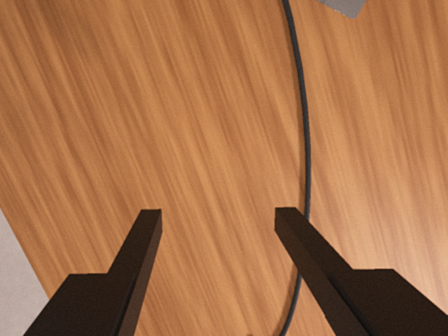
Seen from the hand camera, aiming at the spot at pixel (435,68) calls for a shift up.
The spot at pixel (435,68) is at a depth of 200 mm.
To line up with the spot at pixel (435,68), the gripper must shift right.
